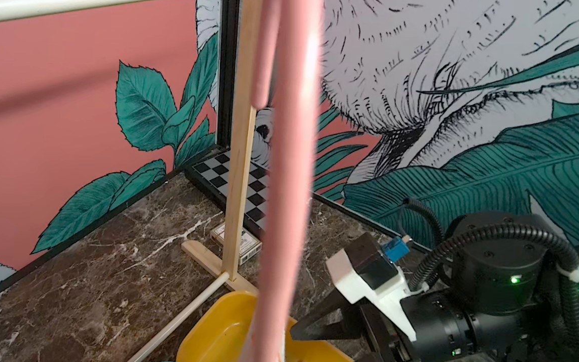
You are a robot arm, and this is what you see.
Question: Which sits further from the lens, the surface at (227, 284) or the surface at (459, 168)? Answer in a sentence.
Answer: I think the surface at (459, 168).

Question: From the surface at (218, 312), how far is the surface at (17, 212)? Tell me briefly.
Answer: Straight line: 15.0 inches.

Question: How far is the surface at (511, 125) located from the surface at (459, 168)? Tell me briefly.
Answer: Estimated: 4.3 inches.

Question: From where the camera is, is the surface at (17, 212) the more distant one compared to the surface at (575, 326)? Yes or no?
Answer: Yes

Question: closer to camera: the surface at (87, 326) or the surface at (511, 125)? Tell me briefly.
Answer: Should be the surface at (87, 326).

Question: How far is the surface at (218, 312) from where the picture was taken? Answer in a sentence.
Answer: Its depth is about 19.3 inches.

